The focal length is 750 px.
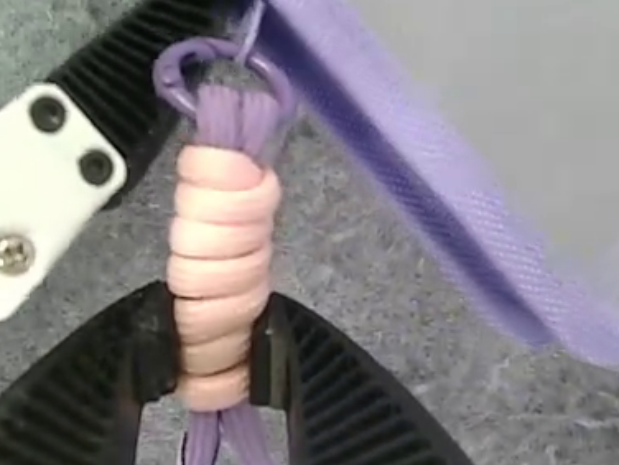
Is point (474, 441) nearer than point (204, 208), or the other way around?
point (204, 208)

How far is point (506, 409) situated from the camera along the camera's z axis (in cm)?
27.6

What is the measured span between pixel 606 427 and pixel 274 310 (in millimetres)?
195

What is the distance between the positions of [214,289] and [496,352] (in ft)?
0.551

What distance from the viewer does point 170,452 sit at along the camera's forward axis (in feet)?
0.906

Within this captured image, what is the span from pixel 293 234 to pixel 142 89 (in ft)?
0.408

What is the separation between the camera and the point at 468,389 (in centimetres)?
27.3

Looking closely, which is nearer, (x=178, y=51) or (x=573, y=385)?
(x=178, y=51)

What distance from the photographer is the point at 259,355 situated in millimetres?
125

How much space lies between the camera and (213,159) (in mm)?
121

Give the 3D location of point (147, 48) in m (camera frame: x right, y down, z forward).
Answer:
(-0.030, -0.034, 0.136)

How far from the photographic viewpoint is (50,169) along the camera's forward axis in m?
0.115

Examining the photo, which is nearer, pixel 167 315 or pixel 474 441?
pixel 167 315

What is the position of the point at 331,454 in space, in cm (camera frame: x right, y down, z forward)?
(0.3, 2.7, 9.6)

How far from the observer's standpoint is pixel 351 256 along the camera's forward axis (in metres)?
0.256

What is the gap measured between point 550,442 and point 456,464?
8.06 inches

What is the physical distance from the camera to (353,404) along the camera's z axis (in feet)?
0.343
